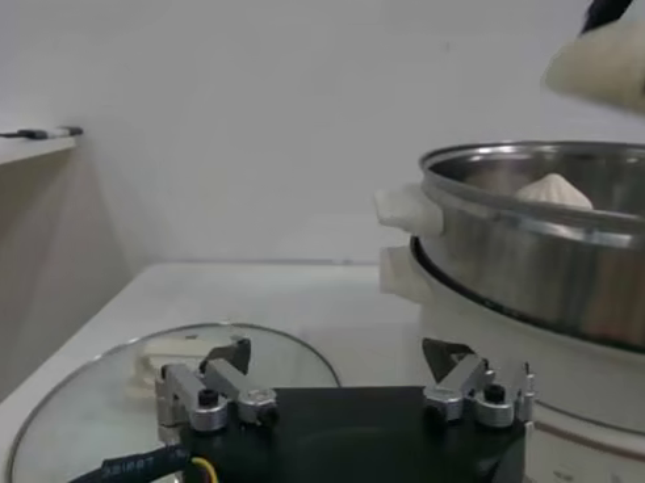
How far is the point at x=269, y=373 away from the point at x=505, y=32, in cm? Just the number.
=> 52.9
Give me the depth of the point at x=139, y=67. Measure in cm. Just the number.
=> 62.6
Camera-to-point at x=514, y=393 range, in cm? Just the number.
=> 15.9
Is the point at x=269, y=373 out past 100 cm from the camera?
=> No.
